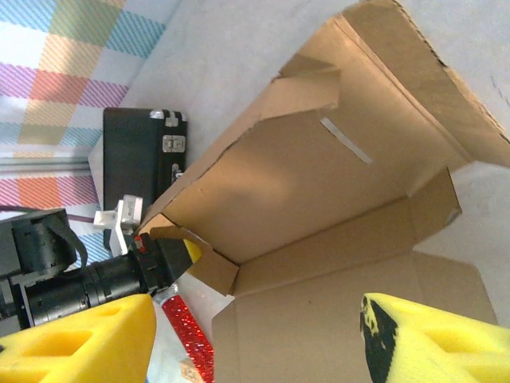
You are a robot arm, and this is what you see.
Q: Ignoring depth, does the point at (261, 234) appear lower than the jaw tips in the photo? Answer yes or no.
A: No.
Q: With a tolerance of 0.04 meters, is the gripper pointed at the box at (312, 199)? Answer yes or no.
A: No
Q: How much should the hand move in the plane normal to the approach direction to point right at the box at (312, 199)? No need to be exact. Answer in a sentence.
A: To center the box at (312, 199) on the tool axis, the gripper moves 0.06 meters to the right and 0.07 meters down.
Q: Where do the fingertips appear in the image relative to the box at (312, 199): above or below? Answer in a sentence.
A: The fingertips appear below the box at (312, 199) in the image.
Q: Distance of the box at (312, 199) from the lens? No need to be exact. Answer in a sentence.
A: The camera is 0.32 meters from the box at (312, 199).
